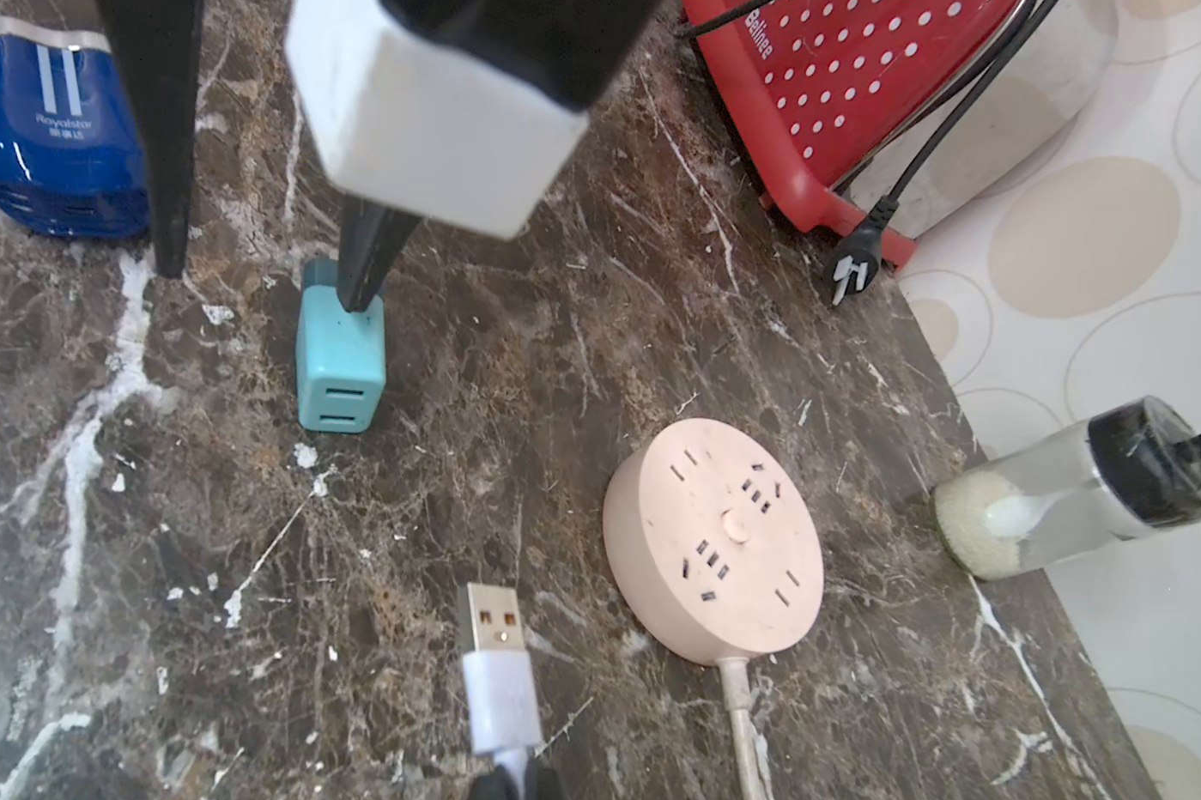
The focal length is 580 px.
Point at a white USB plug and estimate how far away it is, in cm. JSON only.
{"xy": [503, 709], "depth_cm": 10.0}
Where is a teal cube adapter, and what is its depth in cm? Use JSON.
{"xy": [342, 337], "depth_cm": 19.1}
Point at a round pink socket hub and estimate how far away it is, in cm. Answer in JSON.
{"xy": [709, 530], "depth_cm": 24.2}
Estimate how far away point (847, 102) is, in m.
0.379
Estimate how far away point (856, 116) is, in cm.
37.5
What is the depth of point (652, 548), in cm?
22.7
